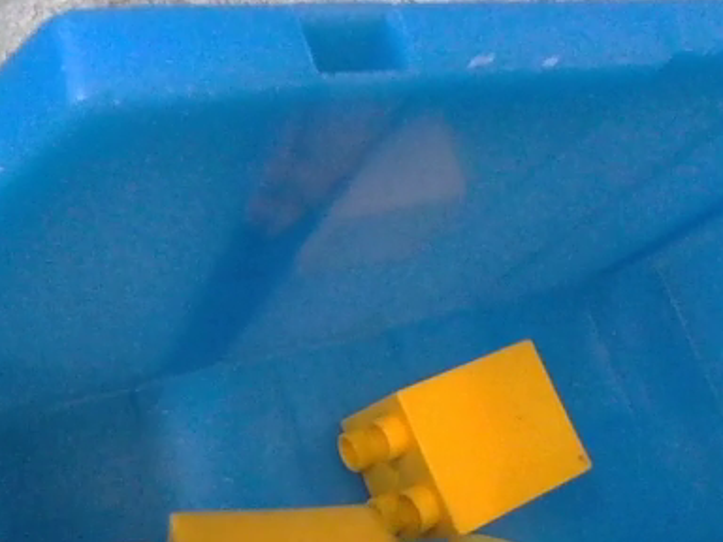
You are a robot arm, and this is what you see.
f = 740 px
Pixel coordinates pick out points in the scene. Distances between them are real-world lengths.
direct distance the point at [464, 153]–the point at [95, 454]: 0.105 m
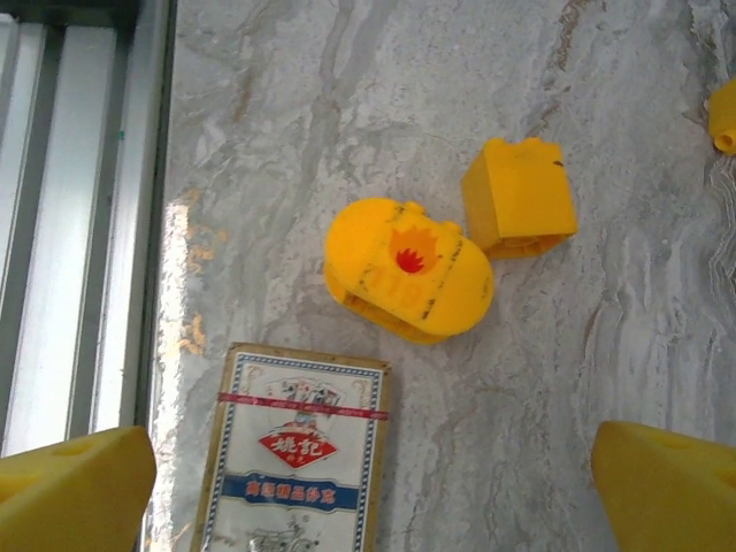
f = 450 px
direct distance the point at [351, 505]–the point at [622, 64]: 0.247 m
